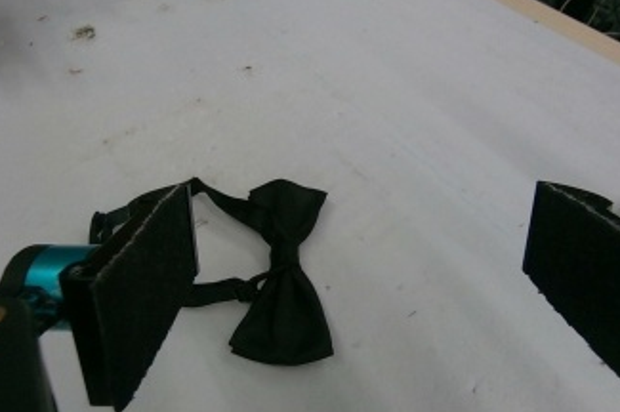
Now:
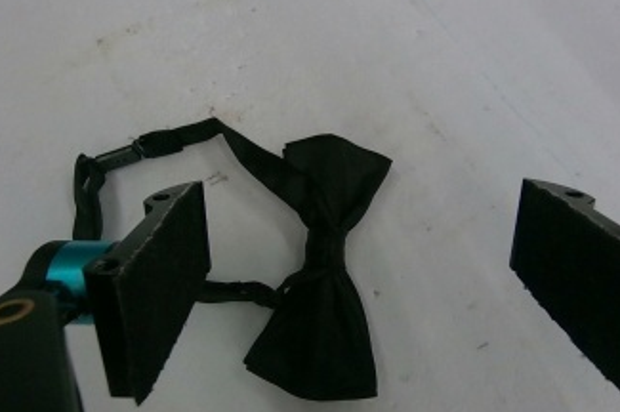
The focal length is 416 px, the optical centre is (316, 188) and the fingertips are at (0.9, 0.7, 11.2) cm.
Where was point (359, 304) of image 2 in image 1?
[314, 291]
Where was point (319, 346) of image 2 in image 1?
[285, 321]
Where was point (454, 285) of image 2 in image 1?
[385, 274]
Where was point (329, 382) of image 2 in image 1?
[293, 349]
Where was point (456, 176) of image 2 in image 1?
[377, 201]
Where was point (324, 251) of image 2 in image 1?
[282, 253]
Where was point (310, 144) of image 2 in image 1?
[267, 188]
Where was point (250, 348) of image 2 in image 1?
[233, 332]
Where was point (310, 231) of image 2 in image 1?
[271, 246]
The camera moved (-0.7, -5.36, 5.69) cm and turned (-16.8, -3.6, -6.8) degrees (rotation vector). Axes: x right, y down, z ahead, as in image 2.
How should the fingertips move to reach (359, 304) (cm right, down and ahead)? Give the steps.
In image 1: (314, 291)
Lens distortion: small
Without the rotation = (314, 291) rotated by (16.8, 3.6, 6.8) degrees = (335, 168)
Disparity in y = 168 - 304 = -136 px
Pixels from centre = 168 - 188 = -20 px
Depth = (focal length * move down - pixels from centre * move ahead) / disparity = (416 * (-5.36) - (-20) * 5.69) / (-136) = (-2229.76 - (-113.8)) / (-136) = -2115.96 / (-136) = 15.6 cm
Right of the camera = (x - centre x) * depth / focal length = (359 - 316) * 15.6 / 416 = 1.6 cm
Down from the camera = (y - centre y) * depth / focal length = (304 - 188) * 15.6 / 416 = 4.3 cm
From the fingertips = (right, down, depth) - fingertips = (1.6, 4.3, 15.6) - (0.9, 0.7, 11.2) = (0.7, 3.6, 4.4) cm
Is that point where the fingertips would close? no
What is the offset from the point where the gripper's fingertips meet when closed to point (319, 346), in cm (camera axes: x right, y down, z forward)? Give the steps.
In image 1: (285, 321)
Lens distortion: small
Without the rotation = (285, 321) rotated by (16.8, 3.6, 6.8) degrees = (304, 192)
Disparity in y = 192 - 346 = -154 px
Pixels from centre = 192 - 188 = 4 px
Depth = (focal length * move down - pixels from centre * move ahead) / disparity = (416 * (-5.36) - 4 * 5.69) / (-154) = (-2229.76 - 22.76) / (-154) = -2252.52 / (-154) = 14.6 cm
Right of the camera = (x - centre x) * depth / focal length = (319 - 316) * 14.6 / 416 = 0.1 cm
Down from the camera = (y - centre y) * depth / focal length = (346 - 188) * 14.6 / 416 = 5.5 cm
From the fingertips = (right, down, depth) - fingertips = (0.1, 5.5, 14.6) - (0.9, 0.7, 11.2) = (-0.8, 4.8, 3.4) cm
Is that point where the fingertips would close? no
